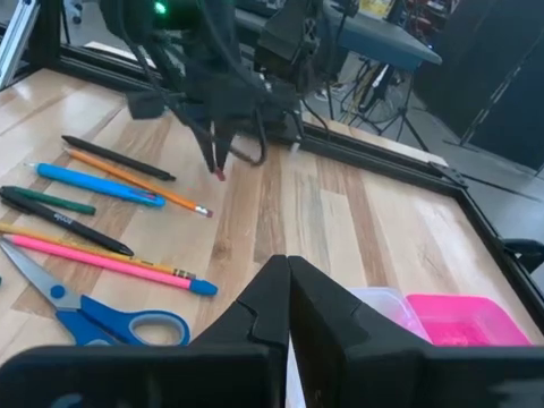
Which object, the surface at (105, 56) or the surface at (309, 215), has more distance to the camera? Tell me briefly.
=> It would be the surface at (105, 56).
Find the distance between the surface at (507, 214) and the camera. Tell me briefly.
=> 116.4 inches, roughly.
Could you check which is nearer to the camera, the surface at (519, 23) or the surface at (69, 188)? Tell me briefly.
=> The surface at (69, 188) is the nearer one.
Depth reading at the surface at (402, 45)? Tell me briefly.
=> It's 41.1 inches away.
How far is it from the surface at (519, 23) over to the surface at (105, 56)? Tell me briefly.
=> Approximately 155.9 inches.
